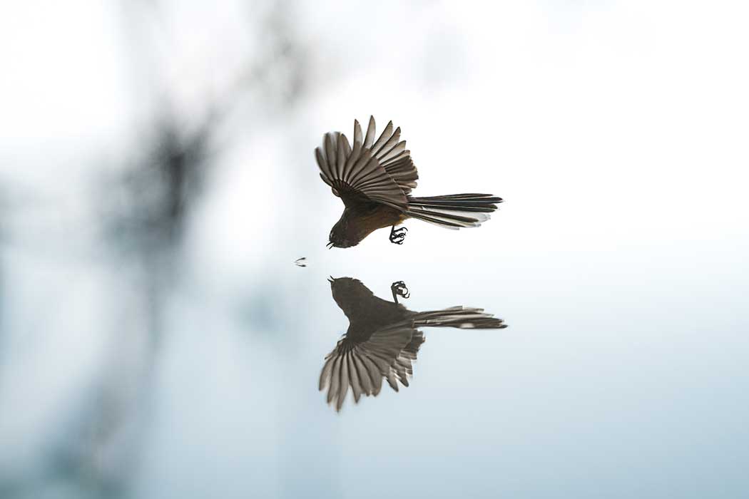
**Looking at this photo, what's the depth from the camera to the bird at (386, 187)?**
93.3 cm

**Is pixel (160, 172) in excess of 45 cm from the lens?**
Yes

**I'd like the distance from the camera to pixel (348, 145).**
87.2 cm

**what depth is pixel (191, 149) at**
82.2 cm

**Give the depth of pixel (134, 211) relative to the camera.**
84.4 cm

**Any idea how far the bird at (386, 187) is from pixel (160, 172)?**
19.6 cm

